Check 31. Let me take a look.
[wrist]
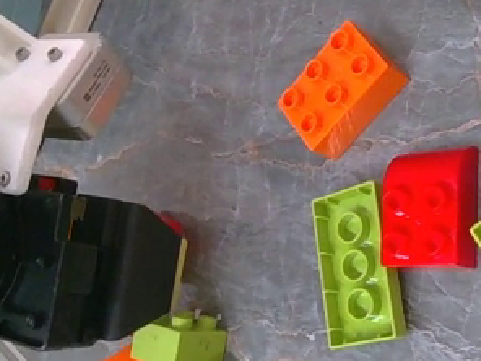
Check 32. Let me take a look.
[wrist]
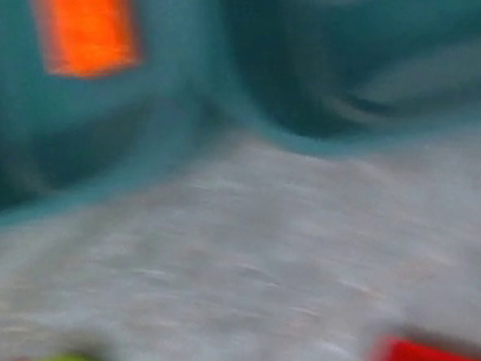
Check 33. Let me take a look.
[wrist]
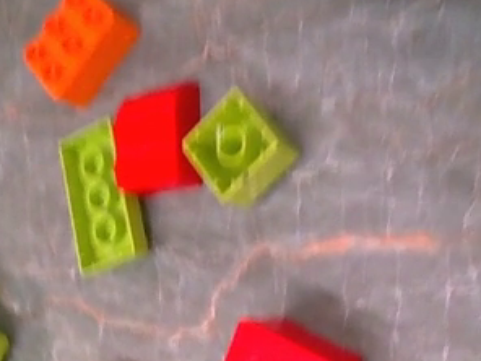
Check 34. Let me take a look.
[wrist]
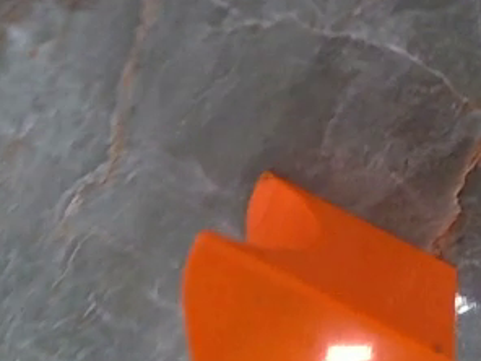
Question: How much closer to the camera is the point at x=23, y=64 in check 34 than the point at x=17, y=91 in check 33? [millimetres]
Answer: 234 mm

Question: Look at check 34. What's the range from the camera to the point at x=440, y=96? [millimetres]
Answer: 99 mm

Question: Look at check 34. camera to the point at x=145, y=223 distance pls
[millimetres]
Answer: 124 mm

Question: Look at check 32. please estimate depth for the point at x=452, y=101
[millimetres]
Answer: 241 mm

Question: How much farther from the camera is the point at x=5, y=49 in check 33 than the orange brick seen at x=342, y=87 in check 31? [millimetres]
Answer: 105 mm

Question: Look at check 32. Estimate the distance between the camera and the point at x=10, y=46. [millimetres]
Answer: 351 mm

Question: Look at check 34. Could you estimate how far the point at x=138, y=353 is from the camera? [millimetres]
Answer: 133 mm

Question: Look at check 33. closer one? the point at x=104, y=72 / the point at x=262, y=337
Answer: the point at x=262, y=337

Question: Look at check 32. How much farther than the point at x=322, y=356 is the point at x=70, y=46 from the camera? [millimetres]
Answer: 45 mm

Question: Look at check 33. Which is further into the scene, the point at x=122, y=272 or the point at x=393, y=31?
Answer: the point at x=122, y=272

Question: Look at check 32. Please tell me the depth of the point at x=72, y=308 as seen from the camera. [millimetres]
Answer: 335 mm

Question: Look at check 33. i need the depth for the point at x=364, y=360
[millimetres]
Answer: 228 mm

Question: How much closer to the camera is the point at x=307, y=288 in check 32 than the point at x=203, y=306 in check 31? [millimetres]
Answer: 51 mm

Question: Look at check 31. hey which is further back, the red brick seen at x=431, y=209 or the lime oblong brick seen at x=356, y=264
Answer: the lime oblong brick

